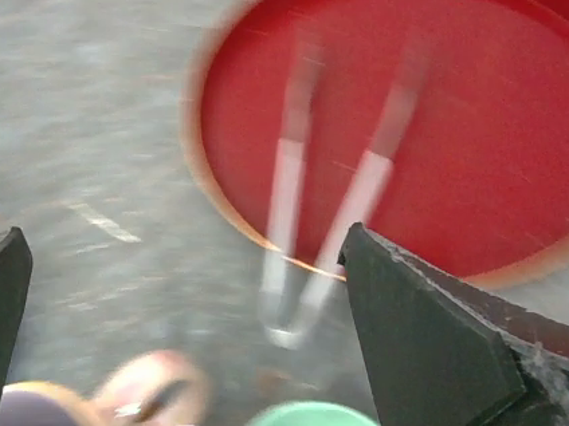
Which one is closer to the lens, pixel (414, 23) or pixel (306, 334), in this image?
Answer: Pixel (306, 334).
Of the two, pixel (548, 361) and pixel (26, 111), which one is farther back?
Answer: Pixel (26, 111).
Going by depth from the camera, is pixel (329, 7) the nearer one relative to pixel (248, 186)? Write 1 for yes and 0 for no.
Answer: 0
